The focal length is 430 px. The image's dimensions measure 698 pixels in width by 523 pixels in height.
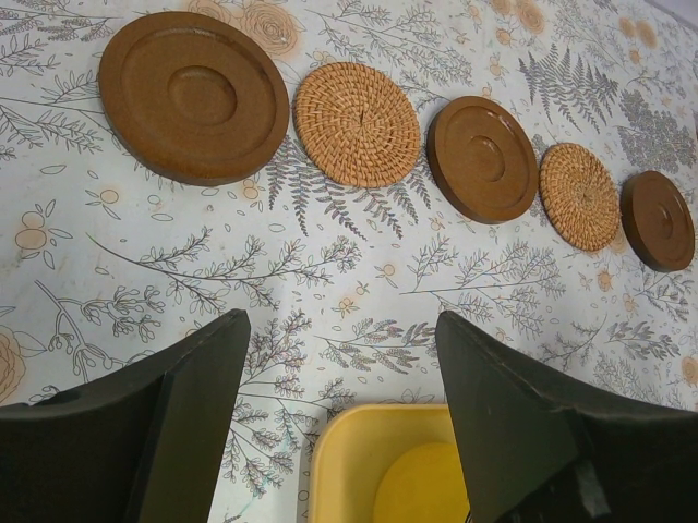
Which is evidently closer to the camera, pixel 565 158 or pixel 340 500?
pixel 340 500

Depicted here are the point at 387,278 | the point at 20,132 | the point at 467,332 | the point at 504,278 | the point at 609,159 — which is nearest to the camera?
the point at 467,332

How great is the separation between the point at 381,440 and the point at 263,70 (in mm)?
248

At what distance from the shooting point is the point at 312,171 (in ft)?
0.935

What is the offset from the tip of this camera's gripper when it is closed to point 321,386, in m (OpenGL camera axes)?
(-0.015, -0.054, -0.109)

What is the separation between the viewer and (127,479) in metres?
0.069

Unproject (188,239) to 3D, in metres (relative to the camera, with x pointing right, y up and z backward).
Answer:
(-0.093, 0.016, -0.242)

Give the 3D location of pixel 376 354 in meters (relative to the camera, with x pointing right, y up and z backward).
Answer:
(0.017, -0.057, -0.278)

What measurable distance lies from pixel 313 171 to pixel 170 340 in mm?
139

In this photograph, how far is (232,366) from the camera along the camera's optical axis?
0.131 m

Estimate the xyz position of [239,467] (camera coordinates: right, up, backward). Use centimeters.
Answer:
(-6.1, -10.9, -22.9)

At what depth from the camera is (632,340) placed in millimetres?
393

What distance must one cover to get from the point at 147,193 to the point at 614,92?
0.494 metres

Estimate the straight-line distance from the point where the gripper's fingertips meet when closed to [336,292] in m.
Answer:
0.126

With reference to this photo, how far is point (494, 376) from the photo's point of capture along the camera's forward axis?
3.66 inches

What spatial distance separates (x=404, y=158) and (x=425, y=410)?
177 mm

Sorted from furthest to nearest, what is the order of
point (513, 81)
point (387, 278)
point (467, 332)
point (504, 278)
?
point (513, 81), point (504, 278), point (387, 278), point (467, 332)

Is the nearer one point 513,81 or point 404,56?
point 404,56

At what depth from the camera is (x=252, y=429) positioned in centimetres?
23.6

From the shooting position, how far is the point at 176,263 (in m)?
0.237

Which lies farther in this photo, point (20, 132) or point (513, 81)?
point (513, 81)

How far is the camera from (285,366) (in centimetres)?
25.1

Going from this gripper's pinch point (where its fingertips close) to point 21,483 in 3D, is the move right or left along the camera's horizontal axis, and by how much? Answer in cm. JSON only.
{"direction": "left", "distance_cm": 3.6}

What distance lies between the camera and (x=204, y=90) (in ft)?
0.846

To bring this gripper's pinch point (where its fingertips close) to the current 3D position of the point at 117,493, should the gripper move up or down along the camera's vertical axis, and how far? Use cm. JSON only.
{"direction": "down", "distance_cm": 1.7}

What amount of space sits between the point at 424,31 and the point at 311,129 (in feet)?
0.522

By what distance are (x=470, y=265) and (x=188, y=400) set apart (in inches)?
10.56
